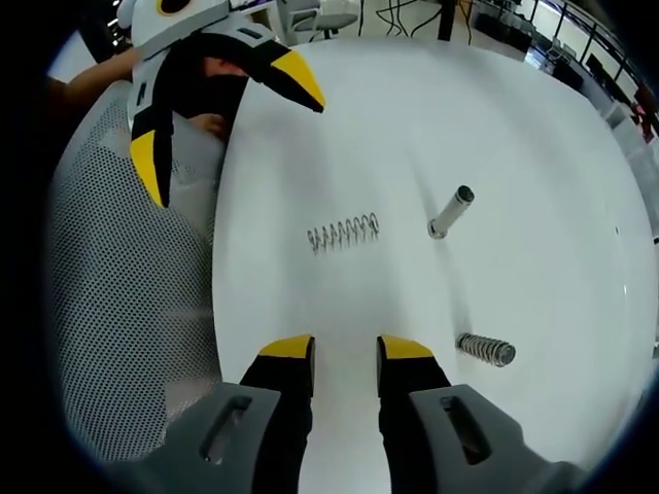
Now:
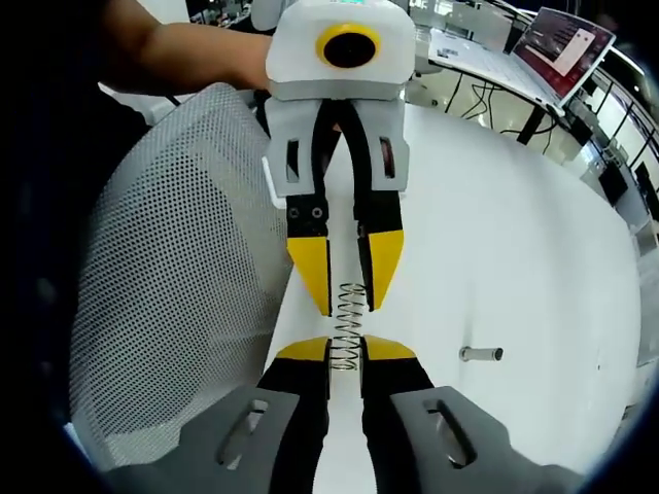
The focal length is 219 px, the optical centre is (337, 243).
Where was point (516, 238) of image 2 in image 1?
[451, 103]
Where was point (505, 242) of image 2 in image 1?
[438, 108]
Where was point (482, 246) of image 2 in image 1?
[410, 116]
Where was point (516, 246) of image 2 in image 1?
[454, 110]
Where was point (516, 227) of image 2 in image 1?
[448, 95]
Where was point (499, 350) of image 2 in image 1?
[465, 183]
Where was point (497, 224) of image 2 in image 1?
[423, 96]
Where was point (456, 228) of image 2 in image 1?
[374, 109]
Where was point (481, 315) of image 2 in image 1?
[437, 177]
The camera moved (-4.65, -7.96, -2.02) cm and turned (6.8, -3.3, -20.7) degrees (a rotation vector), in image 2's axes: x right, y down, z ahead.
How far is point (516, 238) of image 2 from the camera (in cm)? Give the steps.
Match in image 1: (451, 103)
Lens distortion: too large to triangulate
Depth: about 23.0 cm
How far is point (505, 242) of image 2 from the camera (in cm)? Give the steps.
Match in image 1: (438, 108)
Lens distortion: too large to triangulate
Depth: about 22.9 cm
